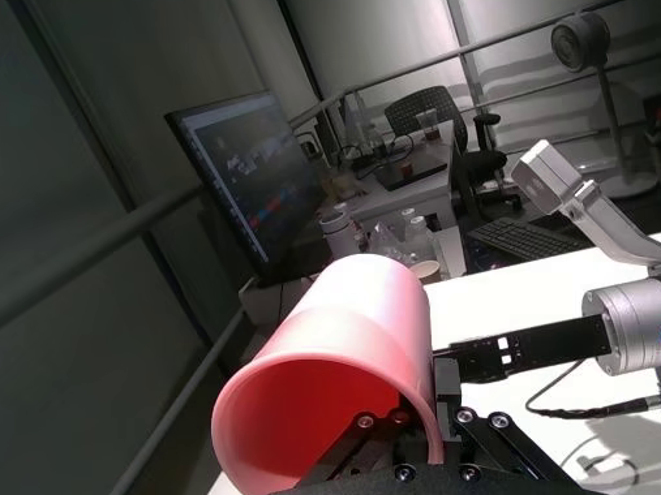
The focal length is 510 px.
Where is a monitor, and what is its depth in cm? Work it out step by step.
Pixel: (244, 173)
Edges: (217, 103), (296, 238)
Apparent size = √((296 - 217)² + (238 - 103)²) = 156 px
Physical size ≈ 36.6 cm
Distance from the camera = focal length · physical size / apparent size = 510 · 36.6 / 156 = 119.7 cm
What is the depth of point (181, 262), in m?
1.476
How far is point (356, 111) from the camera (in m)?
3.871
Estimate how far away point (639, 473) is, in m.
0.394
